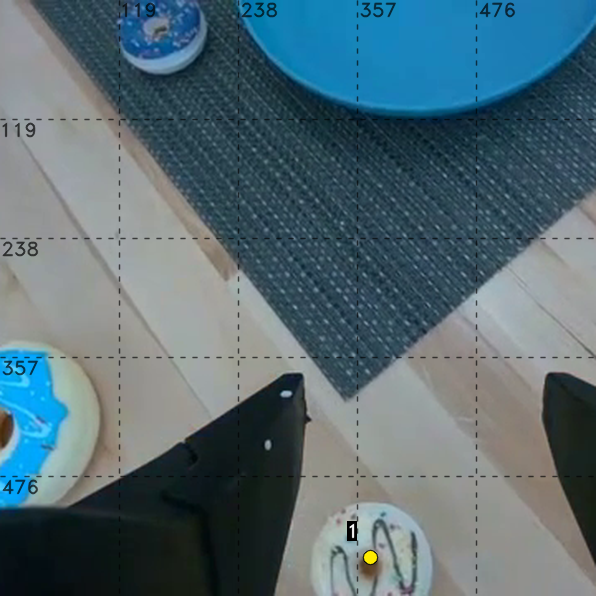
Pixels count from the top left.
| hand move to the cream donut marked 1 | left 0.5 inches, down 4.9 inches and forward 3.0 inches |
